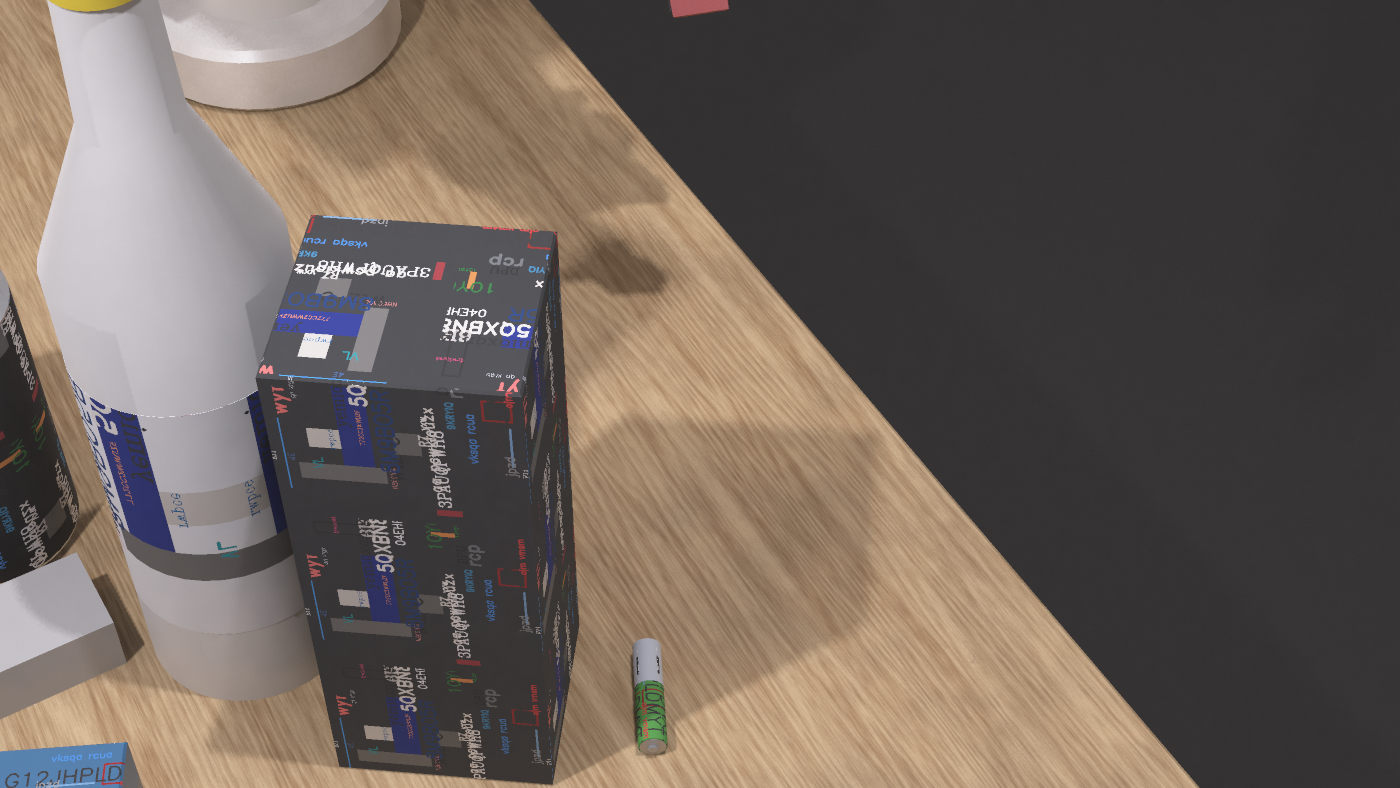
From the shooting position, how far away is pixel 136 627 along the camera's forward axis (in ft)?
2.46

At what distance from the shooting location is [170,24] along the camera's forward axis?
950 mm

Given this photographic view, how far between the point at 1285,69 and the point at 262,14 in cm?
156.5

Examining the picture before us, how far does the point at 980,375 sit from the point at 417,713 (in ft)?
4.24

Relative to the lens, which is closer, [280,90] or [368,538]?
[368,538]

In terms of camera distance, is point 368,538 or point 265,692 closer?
point 368,538

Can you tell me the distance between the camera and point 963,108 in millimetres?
2192

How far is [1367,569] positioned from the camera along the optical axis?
1.75m

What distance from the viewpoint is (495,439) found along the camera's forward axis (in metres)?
0.57

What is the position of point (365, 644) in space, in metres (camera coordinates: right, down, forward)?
(-0.108, 0.081, 0.653)

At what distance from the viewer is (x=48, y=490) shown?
74.9cm

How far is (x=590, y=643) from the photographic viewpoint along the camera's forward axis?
74.6 centimetres

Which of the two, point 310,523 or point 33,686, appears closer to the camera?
point 310,523

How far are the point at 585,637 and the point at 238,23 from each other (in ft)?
1.24

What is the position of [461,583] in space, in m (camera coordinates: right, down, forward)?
(-0.074, 0.059, 0.625)

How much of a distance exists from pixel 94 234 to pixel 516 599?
0.17 meters

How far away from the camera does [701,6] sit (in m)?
0.73
